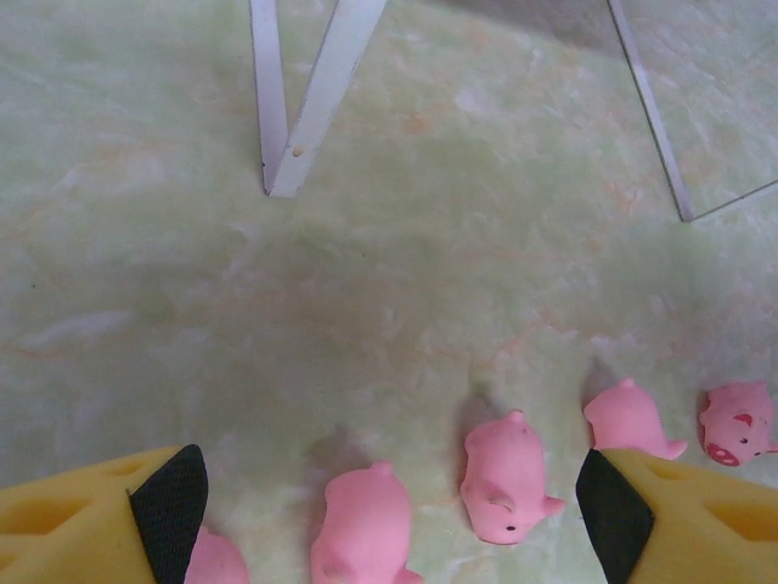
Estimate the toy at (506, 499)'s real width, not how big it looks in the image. 0.034 metres.
